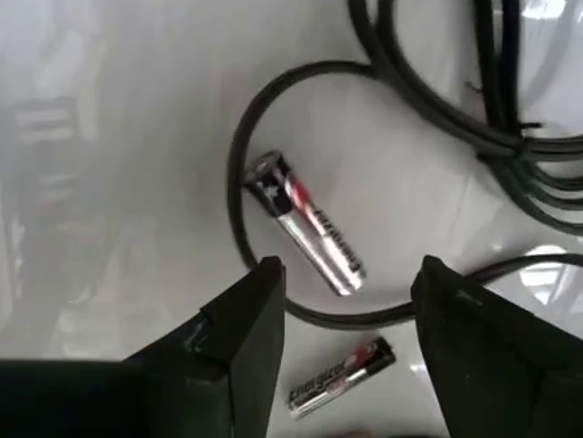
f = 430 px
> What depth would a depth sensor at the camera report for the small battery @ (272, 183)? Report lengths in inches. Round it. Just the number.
5
